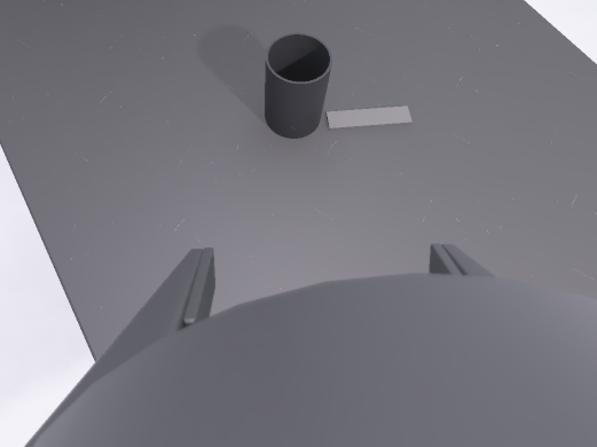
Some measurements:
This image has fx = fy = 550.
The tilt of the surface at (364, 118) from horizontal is 0 degrees.
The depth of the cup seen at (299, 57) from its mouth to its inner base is 3 inches.
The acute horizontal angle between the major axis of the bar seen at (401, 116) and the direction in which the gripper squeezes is 6 degrees.
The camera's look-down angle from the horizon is 65 degrees.
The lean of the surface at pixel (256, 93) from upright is 90 degrees.
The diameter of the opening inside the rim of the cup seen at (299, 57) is 2 inches.
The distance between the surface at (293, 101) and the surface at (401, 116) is 5 inches.
